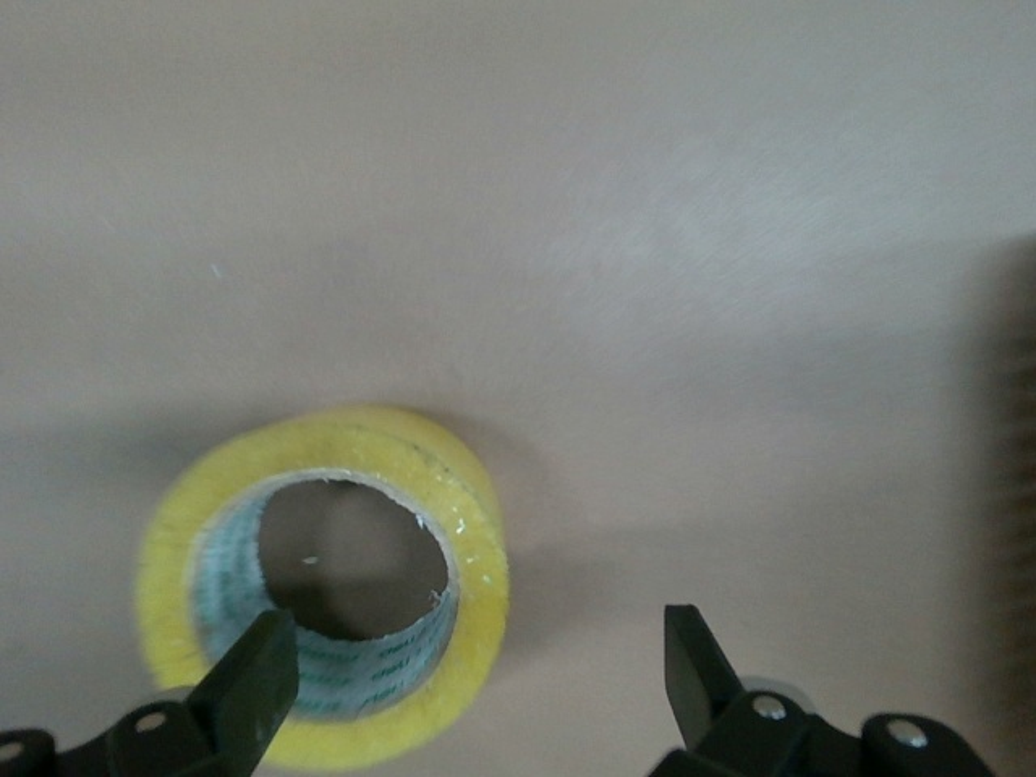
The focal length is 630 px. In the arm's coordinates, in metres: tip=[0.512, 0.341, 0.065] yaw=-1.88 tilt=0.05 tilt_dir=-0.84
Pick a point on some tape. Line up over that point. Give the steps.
Tape: at (376, 696)
Spot straight below the gripper: (483, 584)
Gap right in the image: about -0.036 m
Gap up in the image: about -0.040 m
Image right, in the arm's axes = (cos(yaw), sin(yaw)) = (cos(-1.88), sin(-1.88)) = (-0.304, -0.953)
Image up, in the arm's axes = (-sin(yaw), cos(yaw)) = (0.953, -0.304)
Move = gap right * image right + gap up * image up = -0.036 * (-0.304, -0.953) + (-0.040) * (0.953, -0.304) = (-0.027, 0.046) m
Goal = tip + move = (0.512, 0.341) + (-0.027, 0.046) = (0.485, 0.387) m
Length of the move = sqrt((-0.027)^2 + 0.046^2) = 0.053 m
Lined up before the move (within 0.02 m)? 0.053 >= 0.02, so no
